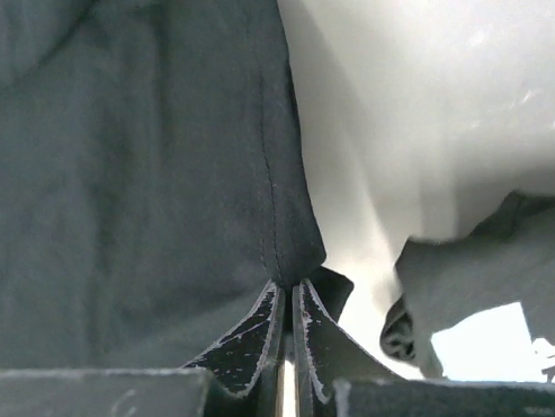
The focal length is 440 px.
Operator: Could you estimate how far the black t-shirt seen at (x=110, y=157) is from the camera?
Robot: 20.9 cm.
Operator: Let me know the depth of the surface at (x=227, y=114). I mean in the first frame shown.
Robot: 19.3 cm.
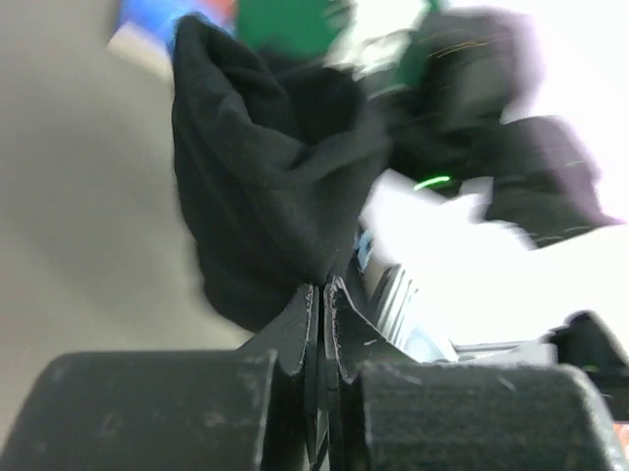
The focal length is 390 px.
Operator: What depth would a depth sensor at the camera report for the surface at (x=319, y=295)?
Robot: 12.1 cm.
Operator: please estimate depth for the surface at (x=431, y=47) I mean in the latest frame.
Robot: 23.1 cm.
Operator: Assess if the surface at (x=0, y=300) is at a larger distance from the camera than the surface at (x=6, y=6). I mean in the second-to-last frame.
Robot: Yes.
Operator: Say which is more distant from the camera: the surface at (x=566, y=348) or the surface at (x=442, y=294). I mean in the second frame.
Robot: The surface at (x=442, y=294).
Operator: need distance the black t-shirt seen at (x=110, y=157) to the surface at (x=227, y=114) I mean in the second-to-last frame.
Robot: 6.0 cm.
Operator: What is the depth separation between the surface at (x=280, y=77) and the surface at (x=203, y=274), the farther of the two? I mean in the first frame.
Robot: 3.1 cm.
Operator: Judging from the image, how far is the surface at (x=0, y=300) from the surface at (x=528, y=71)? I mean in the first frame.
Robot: 27.2 cm.
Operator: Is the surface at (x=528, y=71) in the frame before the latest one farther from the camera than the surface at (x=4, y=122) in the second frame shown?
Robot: No.
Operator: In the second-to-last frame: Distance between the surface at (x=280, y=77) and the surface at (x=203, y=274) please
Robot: 9.7 cm.
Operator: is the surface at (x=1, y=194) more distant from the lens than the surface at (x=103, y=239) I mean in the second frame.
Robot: No.
